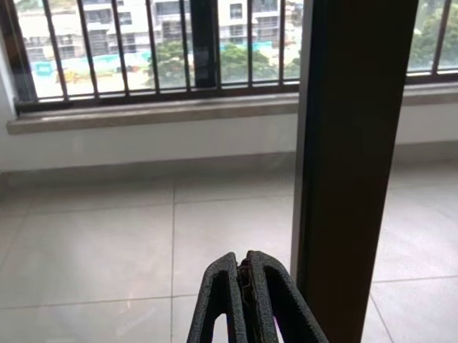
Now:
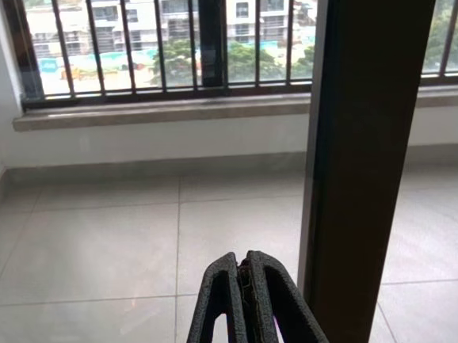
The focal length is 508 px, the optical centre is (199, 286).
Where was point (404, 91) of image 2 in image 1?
[390, 90]
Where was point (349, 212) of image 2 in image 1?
[339, 210]
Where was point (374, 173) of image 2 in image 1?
[362, 171]
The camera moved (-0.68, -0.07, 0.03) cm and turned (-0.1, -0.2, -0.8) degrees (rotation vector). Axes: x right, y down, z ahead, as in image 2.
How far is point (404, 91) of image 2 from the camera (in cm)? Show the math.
Same point in image 1: (390, 90)
Lens distortion: small
Without the rotation = (390, 90) rotated by (0.1, 0.2, 0.8) degrees = (395, 91)
Disparity in x = 395 - 404 = -9 px, too small to triangulate
Depth by eye ≈ 41.0 cm
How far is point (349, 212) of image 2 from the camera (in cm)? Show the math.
Same point in image 1: (339, 210)
Lens distortion: small
Without the rotation = (339, 210) rotated by (0.1, 0.2, 0.8) degrees = (342, 211)
Disparity in x = 342 - 349 = -7 px, too small to triangulate
Depth by eye ≈ 48.3 cm
